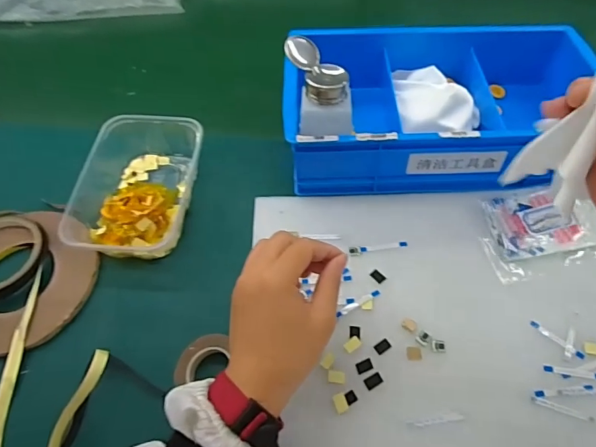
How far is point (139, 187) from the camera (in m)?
0.455
